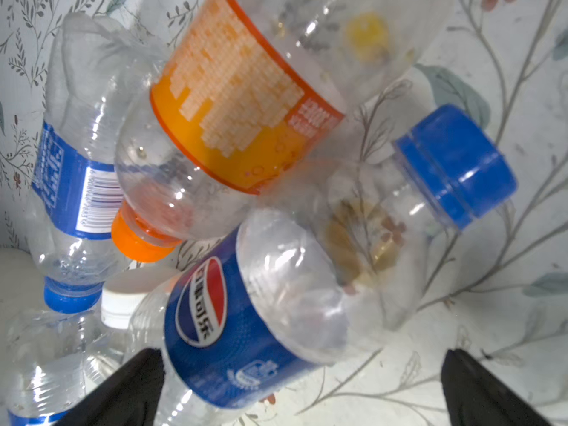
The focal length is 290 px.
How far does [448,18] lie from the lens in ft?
0.321

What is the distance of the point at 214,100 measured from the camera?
0.264ft

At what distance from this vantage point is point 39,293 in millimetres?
250

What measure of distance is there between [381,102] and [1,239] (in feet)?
1.275

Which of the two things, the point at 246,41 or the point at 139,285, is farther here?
the point at 139,285

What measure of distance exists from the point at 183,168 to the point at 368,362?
0.358 feet

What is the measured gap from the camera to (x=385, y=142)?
114 mm

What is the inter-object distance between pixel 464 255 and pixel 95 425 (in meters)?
0.120

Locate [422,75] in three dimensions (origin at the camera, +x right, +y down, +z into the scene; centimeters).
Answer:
(5.3, -4.9, 10.4)

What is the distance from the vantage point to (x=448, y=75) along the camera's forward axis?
100mm

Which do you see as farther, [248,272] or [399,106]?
[399,106]

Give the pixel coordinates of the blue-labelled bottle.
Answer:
(246, 329)

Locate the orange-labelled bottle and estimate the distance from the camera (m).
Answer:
(237, 84), 0.077 m

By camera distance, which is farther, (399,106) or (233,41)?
(399,106)

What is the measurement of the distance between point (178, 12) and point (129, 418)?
179mm

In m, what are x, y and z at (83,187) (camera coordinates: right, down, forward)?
(-0.087, -0.011, 0.131)

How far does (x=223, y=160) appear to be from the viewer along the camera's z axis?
88 mm

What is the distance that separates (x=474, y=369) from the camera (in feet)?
0.256

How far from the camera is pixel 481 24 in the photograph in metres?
0.093
